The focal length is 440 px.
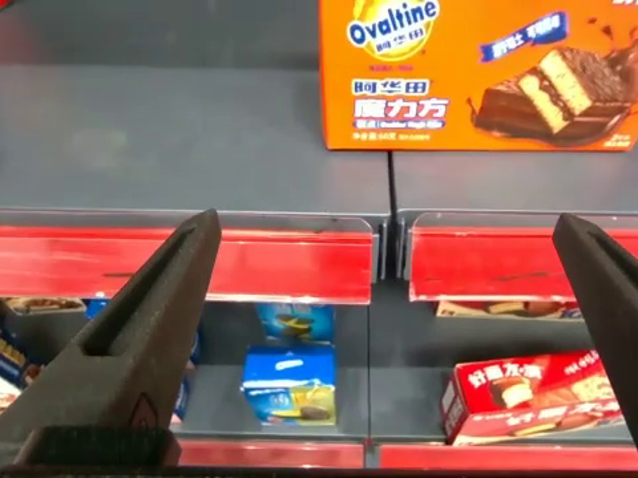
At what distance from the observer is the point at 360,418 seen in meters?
0.58

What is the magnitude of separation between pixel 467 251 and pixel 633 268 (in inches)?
4.97

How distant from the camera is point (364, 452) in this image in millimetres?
568

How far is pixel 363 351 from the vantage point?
2.103 feet

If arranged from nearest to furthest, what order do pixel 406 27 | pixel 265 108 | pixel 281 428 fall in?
pixel 406 27 < pixel 265 108 < pixel 281 428

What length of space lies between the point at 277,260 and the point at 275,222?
0.02 metres

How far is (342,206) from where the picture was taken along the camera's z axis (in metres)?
0.23

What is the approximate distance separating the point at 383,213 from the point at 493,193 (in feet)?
0.20

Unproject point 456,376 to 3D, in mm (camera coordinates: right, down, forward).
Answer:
(161, 161, 491)

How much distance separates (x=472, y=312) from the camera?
0.64m

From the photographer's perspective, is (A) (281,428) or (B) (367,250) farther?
(A) (281,428)

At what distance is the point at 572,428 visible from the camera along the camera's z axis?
1.653ft

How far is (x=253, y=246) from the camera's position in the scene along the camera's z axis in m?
0.23

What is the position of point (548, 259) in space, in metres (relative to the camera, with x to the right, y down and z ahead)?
(0.118, 0.011, 0.213)

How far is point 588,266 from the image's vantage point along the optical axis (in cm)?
9.8

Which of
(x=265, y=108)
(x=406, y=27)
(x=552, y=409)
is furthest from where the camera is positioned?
(x=552, y=409)

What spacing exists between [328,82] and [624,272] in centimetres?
16.5

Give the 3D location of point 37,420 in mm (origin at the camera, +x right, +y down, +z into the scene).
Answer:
(-40, 26, 66)

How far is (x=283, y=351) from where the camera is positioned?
1.692 ft

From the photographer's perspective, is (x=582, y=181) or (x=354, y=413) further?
(x=354, y=413)

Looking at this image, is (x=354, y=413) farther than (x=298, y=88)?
Yes

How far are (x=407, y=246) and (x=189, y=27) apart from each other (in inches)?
10.90

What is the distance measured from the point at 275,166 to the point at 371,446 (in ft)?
1.50
